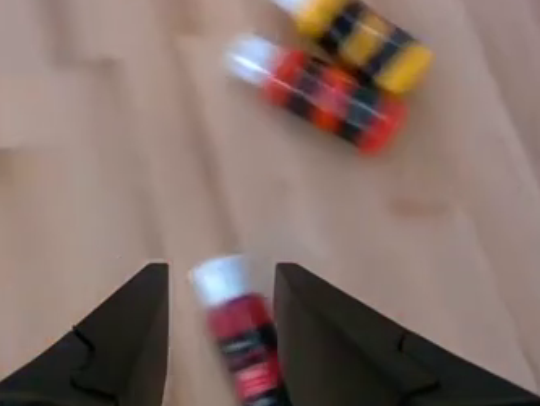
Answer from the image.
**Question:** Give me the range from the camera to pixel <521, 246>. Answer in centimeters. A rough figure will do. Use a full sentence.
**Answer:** The depth of pixel <521, 246> is 32 centimeters.

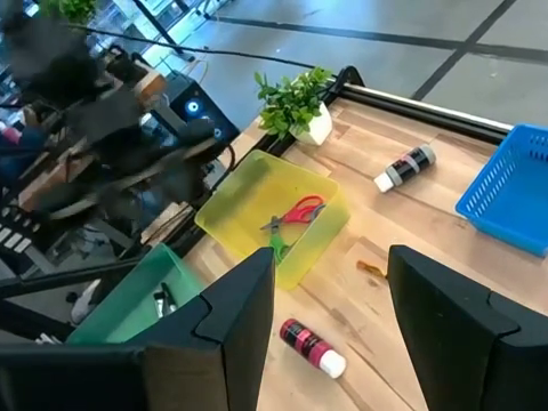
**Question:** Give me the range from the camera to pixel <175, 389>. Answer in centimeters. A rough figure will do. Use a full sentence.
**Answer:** The depth of pixel <175, 389> is 4 centimeters.

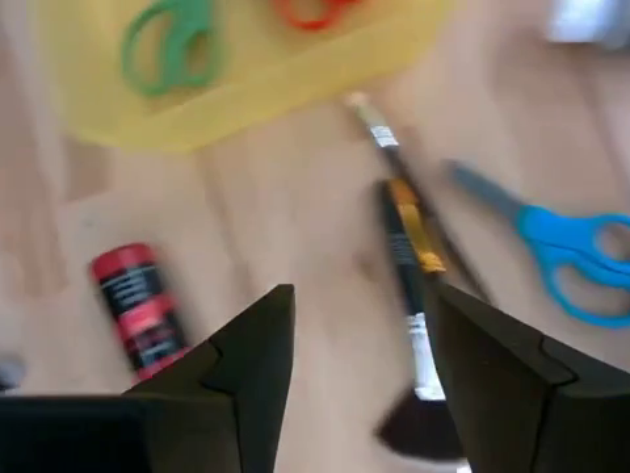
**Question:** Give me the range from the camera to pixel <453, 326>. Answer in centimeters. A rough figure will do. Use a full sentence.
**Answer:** The depth of pixel <453, 326> is 9 centimeters.

